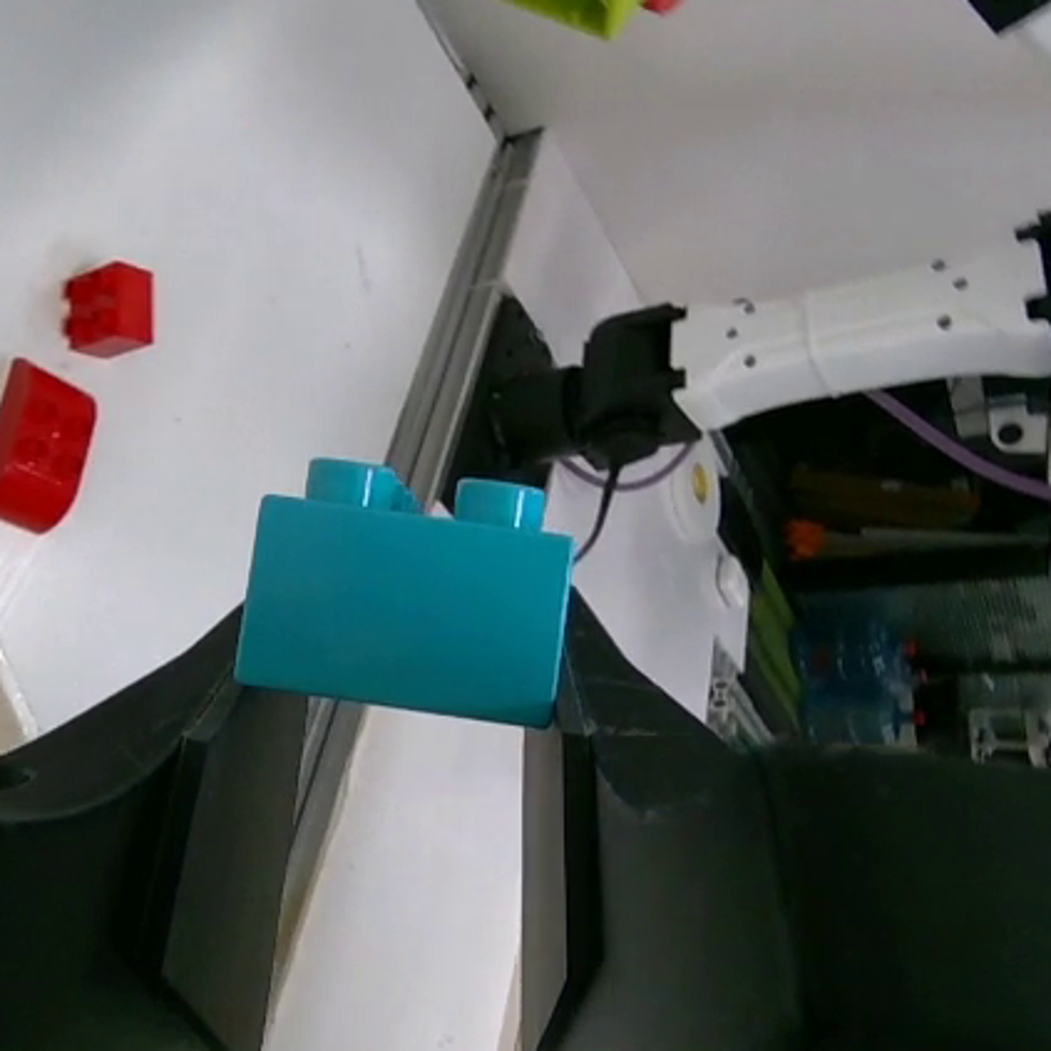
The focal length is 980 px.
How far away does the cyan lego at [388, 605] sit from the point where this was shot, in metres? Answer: I'd estimate 0.097 metres.
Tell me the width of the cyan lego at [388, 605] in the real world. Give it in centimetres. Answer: I'd estimate 1.9 centimetres.
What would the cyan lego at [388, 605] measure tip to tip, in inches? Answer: That's around 1.2 inches.
